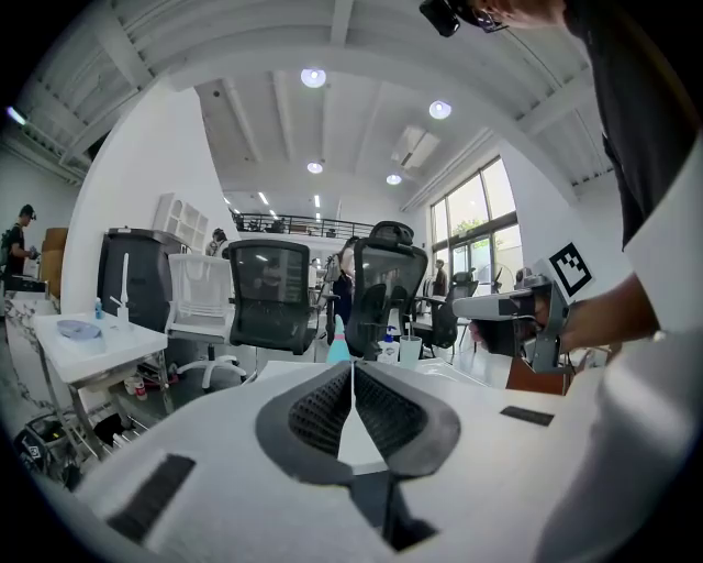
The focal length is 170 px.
Can you tell how far point (401,133) is from the camera? Round it.
=> approx. 3.9 m
What distance is point (405,211) from the camera at? Round it.
=> approx. 6.6 m
how far is it point (246,257) to point (327,211)
Round it.
=> approx. 6.0 m
depth of point (327,211)
Round it.
=> approx. 6.2 m
Work out how far point (265,317) is from the camera's viewpoint. Round it.
=> approx. 0.9 m
